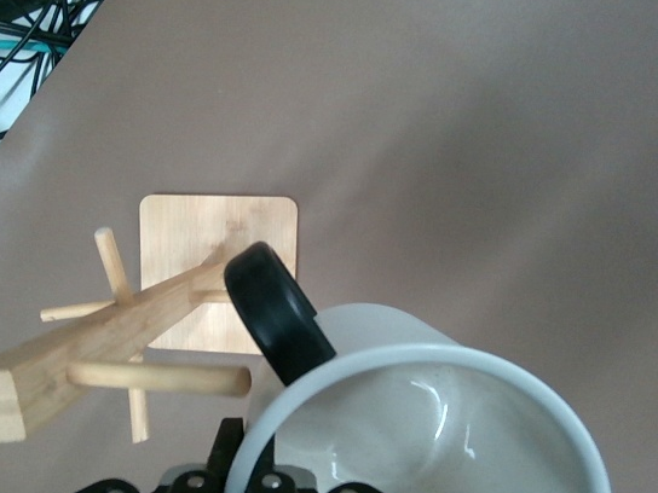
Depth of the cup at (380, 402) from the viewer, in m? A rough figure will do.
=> 0.19
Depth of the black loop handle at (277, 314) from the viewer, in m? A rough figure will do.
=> 0.12
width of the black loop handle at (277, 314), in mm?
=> 17
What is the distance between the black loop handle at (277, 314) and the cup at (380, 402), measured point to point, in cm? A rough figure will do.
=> 10
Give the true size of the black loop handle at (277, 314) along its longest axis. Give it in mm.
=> 36
